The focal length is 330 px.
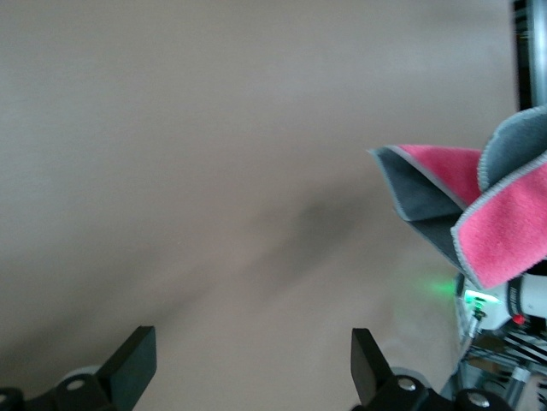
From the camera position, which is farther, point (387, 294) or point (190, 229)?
point (387, 294)

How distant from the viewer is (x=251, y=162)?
48.6 cm

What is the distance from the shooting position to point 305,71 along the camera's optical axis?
1.814 feet

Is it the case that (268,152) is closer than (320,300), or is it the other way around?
(268,152)

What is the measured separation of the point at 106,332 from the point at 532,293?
0.95 m

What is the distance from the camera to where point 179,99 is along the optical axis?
0.41 meters

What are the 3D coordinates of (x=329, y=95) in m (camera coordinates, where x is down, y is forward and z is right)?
(-0.203, 0.592, 0.096)

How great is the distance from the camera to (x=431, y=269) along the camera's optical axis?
864mm

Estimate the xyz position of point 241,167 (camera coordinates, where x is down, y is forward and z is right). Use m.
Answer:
(-0.060, 0.475, -0.050)

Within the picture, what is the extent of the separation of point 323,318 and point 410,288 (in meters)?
0.31

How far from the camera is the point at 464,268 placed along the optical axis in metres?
0.29

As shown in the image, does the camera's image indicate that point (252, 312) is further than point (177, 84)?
Yes

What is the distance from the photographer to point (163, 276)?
0.40m

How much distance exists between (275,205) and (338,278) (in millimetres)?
206

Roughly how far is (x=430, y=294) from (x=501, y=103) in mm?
801

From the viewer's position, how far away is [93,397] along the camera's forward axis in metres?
0.10

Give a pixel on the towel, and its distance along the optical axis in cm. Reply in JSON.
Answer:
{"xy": [504, 226], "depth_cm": 27.8}

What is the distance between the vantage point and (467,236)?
281mm
